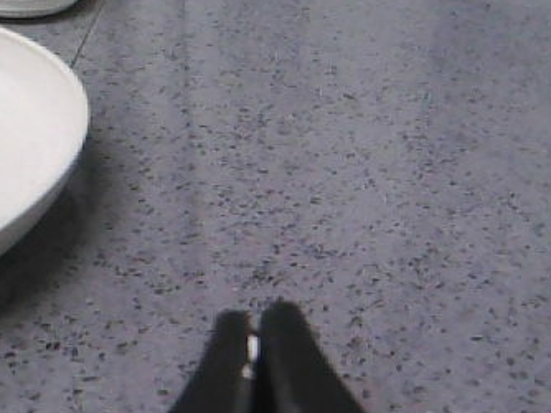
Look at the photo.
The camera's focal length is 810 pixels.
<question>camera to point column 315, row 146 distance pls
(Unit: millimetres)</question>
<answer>approx. 314 mm</answer>
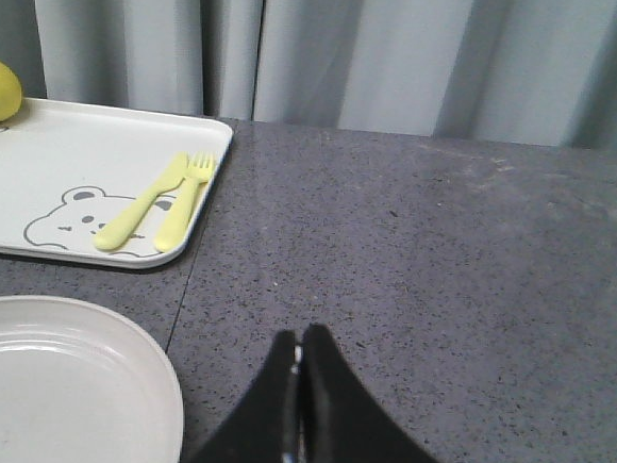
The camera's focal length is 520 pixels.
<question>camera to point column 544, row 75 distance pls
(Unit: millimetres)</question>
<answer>approx. 640 mm</answer>
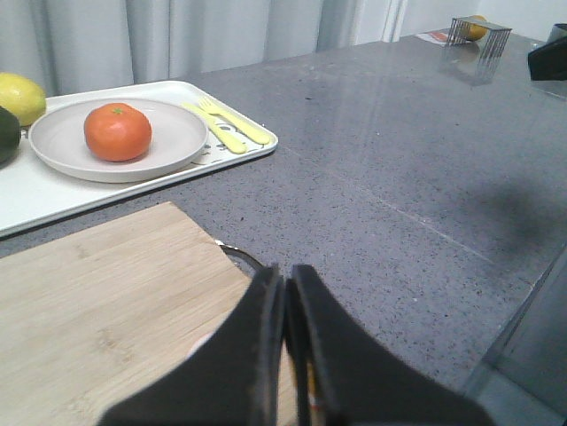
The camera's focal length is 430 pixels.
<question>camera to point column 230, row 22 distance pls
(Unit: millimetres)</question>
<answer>approx. 850 mm</answer>
